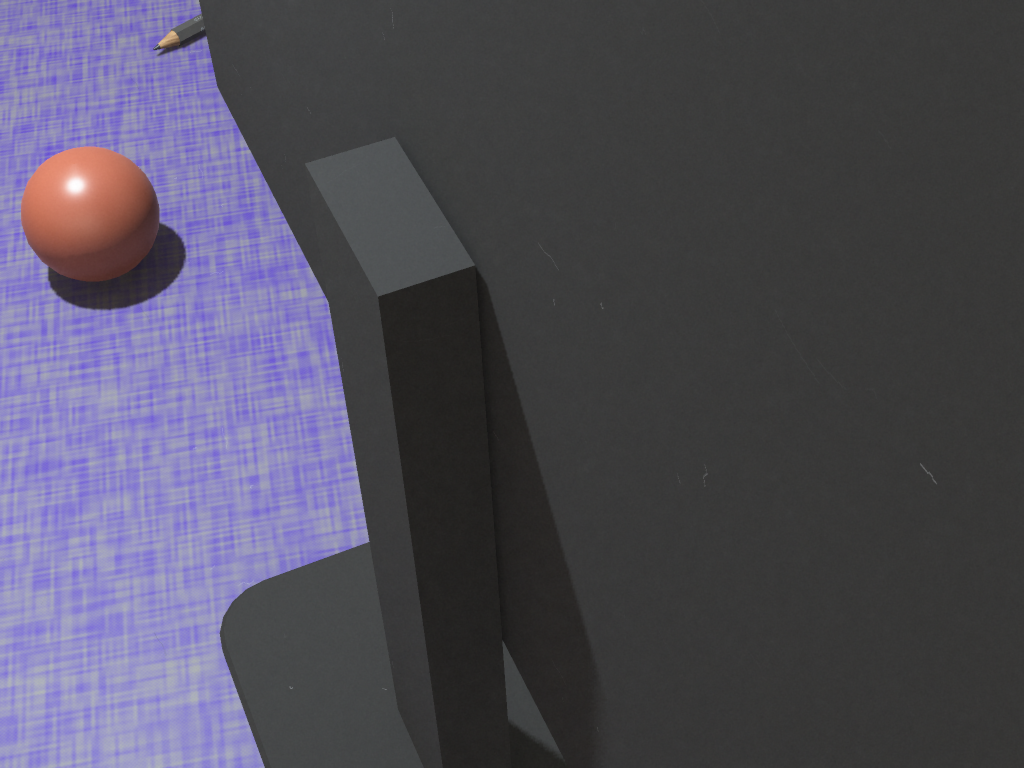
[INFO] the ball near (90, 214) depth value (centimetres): 73.8
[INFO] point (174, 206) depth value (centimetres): 82.4
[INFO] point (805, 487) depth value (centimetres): 23.7
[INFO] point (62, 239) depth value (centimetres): 74.1
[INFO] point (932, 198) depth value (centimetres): 17.7
